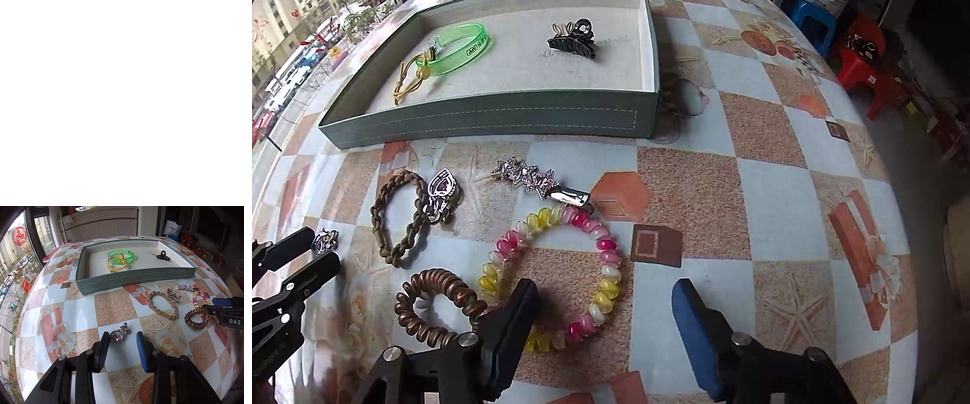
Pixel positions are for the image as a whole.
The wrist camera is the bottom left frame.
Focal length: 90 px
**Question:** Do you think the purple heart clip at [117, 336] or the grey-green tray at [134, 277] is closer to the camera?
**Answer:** the purple heart clip

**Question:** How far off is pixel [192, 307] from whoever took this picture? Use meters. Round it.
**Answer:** 0.15 meters

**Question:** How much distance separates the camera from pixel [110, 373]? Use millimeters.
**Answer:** 101 millimeters

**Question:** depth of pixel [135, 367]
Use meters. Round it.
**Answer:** 0.11 meters

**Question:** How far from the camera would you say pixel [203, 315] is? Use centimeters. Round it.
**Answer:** 13 centimeters

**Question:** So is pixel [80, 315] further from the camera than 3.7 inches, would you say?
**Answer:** yes

